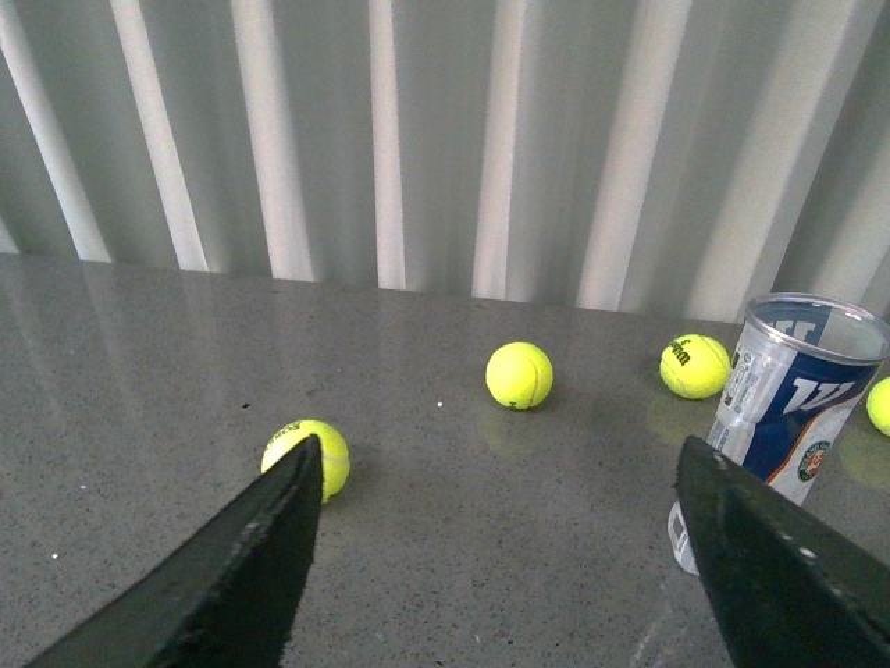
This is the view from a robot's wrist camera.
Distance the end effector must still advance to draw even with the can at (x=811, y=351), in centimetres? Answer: 16.7 centimetres
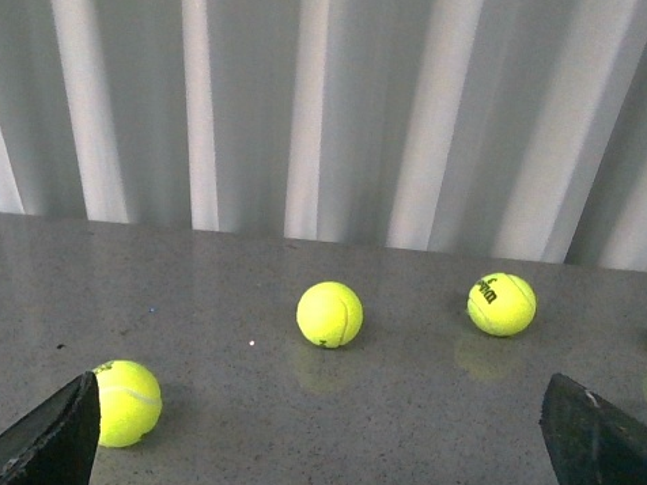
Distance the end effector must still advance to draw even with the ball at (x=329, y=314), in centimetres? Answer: 36.3 centimetres
